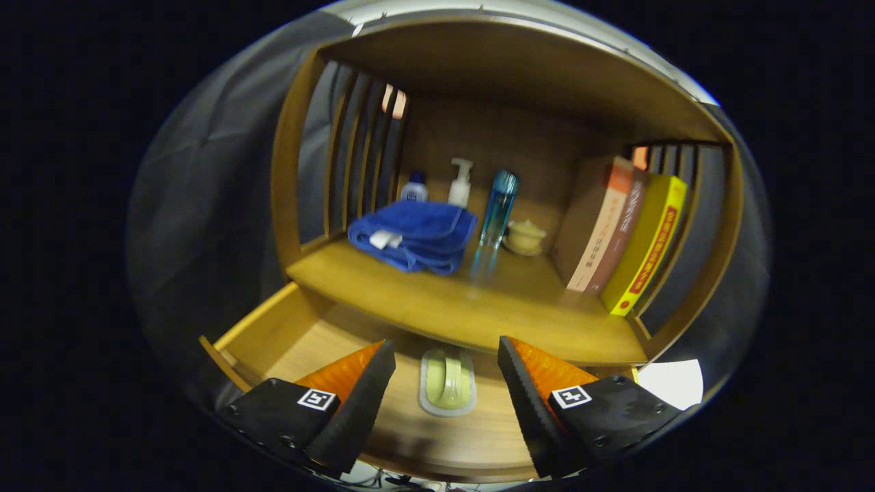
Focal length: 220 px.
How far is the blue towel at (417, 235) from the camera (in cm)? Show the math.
True span: about 19.5 cm
Edges: (348, 230), (468, 240)
Span in the image = sqrt((468 - 348)^2 + (240 - 230)^2) = 120 px
Distance = focal length * true span / span in the image = 220 * 19.5 / 120 = 35.8 cm
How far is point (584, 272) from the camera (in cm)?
34.0
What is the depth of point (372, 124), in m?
0.34
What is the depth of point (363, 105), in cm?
29.2
